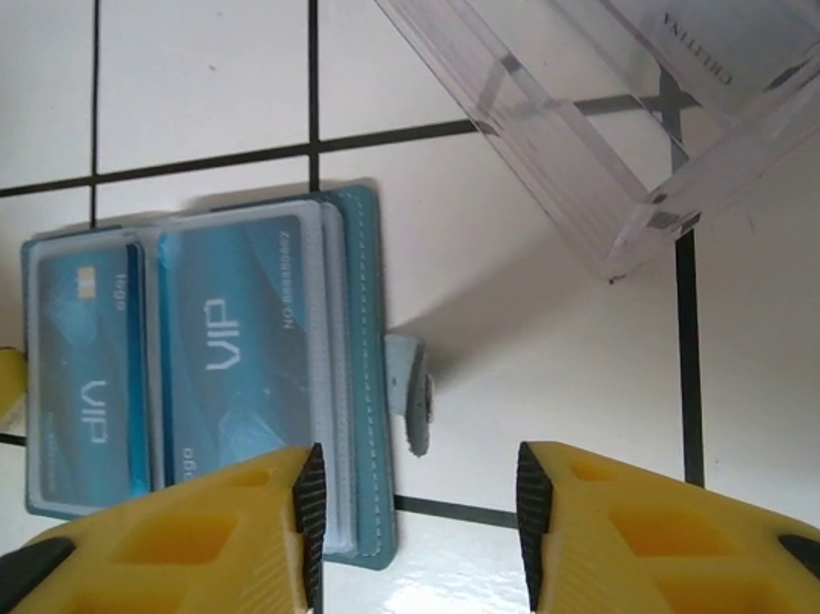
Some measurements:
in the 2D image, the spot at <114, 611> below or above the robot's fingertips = below
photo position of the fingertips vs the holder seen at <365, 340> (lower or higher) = lower
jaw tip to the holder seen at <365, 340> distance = 2.8in
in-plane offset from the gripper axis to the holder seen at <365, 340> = 0.5in to the left, 0.8in down
